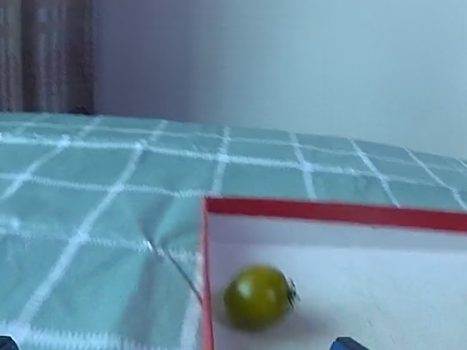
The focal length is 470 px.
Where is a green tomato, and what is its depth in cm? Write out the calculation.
Pixel: (256, 296)
Endpoints: (229, 321), (284, 275)
Apparent size = sqrt((284 - 229)^2 + (321 - 275)^2) = 72 px
Real size: about 3.7 cm
Depth = focal length * real size / apparent size = 470 * 3.7 / 72 = 24.2 cm
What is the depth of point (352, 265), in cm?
30.6
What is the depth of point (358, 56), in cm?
102.4
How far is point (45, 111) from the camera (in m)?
1.202
